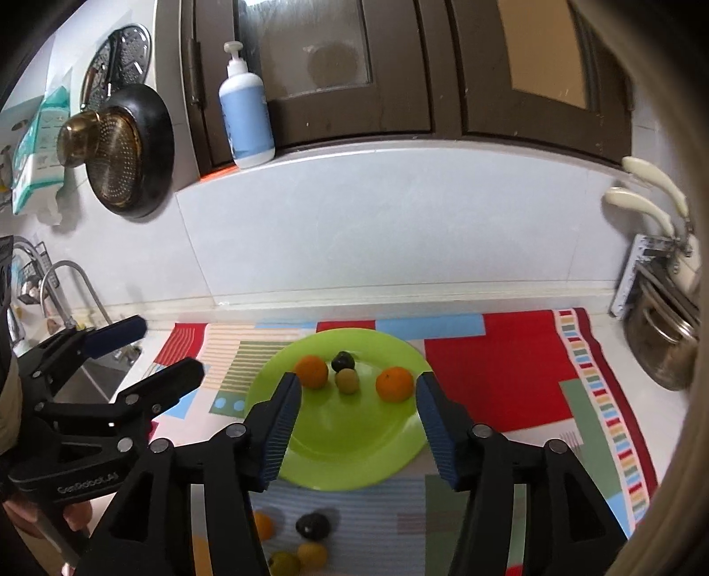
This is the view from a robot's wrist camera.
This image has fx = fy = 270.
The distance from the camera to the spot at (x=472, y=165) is 27 cm.
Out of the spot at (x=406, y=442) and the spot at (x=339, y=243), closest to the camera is the spot at (x=406, y=442).
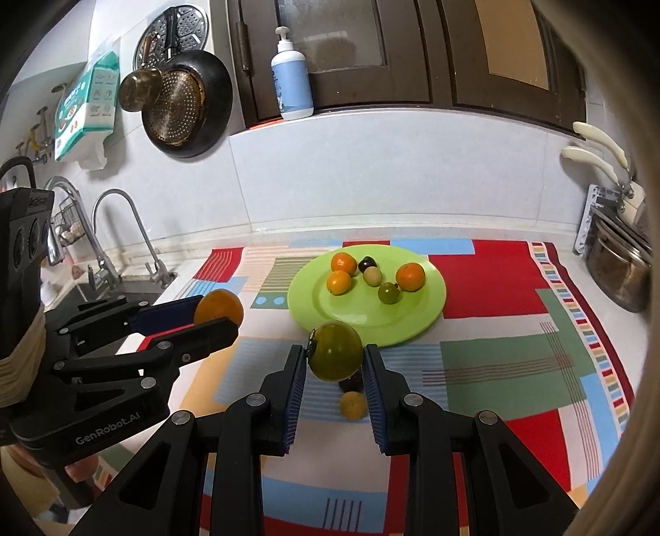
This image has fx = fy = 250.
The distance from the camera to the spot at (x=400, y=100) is 36 cm.
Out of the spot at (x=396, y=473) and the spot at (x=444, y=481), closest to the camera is the spot at (x=444, y=481).
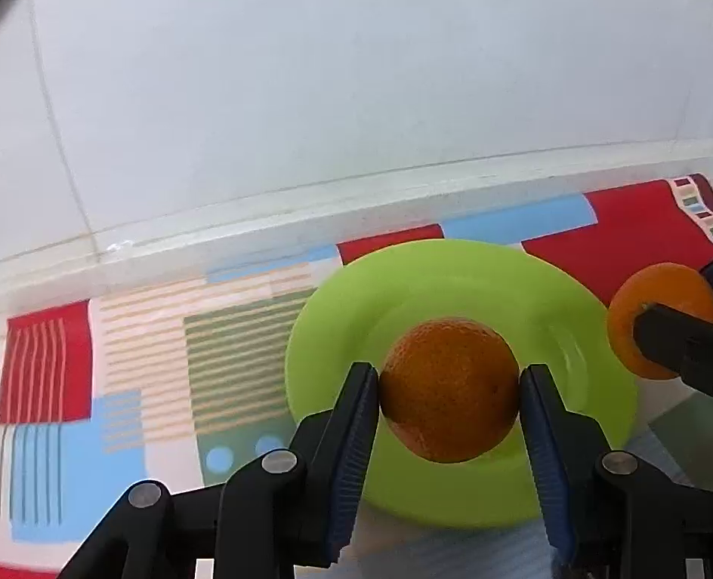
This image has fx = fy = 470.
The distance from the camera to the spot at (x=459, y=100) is 33 cm.
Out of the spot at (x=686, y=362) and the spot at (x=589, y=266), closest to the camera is the spot at (x=686, y=362).
